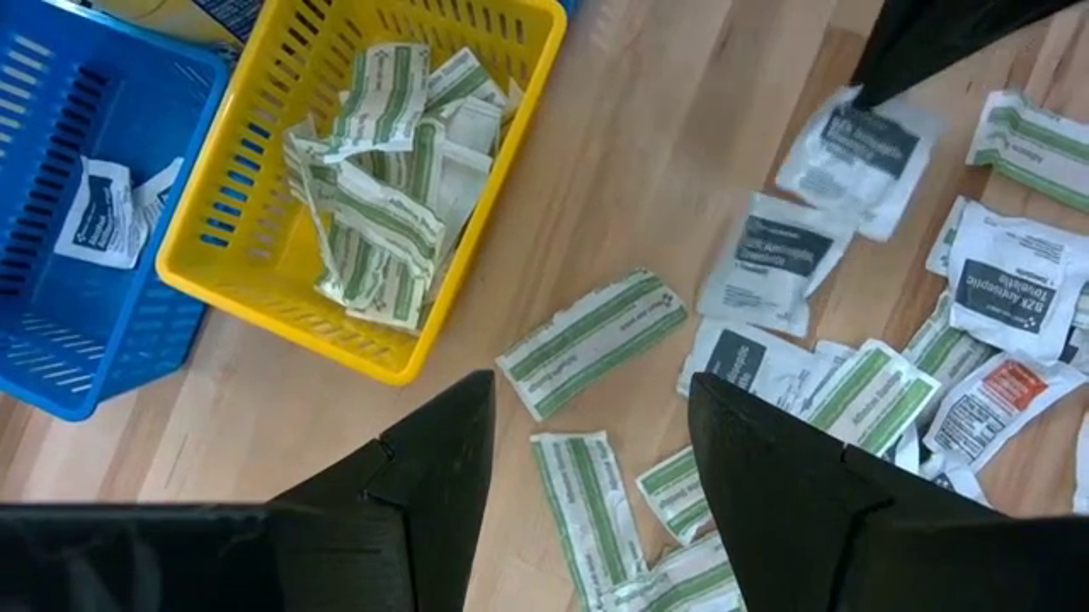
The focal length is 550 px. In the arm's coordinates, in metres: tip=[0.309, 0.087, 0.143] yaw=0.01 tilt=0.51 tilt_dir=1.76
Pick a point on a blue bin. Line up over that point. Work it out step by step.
Blue bin: pixel (85, 221)
Where the gripper would land: (603, 400)
Error right in the image ≈ -0.251 m
Error up in the image ≈ 0.087 m
Image right, in the arm's axes = (cos(yaw), sin(yaw)) = (cos(0.01), sin(0.01)) = (1.000, 0.010)
Image up, in the arm's axes = (-sin(yaw), cos(yaw)) = (-0.010, 1.000)
Move = error right × image right + error up × image up = -0.251 × (1.000, 0.010) + 0.087 × (-0.010, 1.000) = (-0.252, 0.084) m
New position = tip + move = (0.309, 0.087) + (-0.252, 0.084) = (0.057, 0.171) m
Distance to move = √((-0.252)² + 0.084²) = 0.266 m
Already lined up (within 0.02 m)? 0.266 ≥ 0.02, so no
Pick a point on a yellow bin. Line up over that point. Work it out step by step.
Yellow bin: pixel (376, 187)
Where the gripper would land: (603, 400)
Error right in the image ≈ -0.083 m
Error up in the image ≈ 0.079 m
Image right, in the arm's axes = (cos(yaw), sin(yaw)) = (cos(0.01), sin(0.01)) = (1.000, 0.010)
Image up, in the arm's axes = (-sin(yaw), cos(yaw)) = (-0.010, 1.000)
Move = error right × image right + error up × image up = -0.083 × (1.000, 0.010) + 0.079 × (-0.010, 1.000) = (-0.084, 0.078) m
New position = tip + move = (0.309, 0.087) + (-0.084, 0.078) = (0.225, 0.165) m
Distance to move = √((-0.084)² + 0.078²) = 0.115 m
Already lined up (within 0.02 m)? 0.115 ≥ 0.02, so no
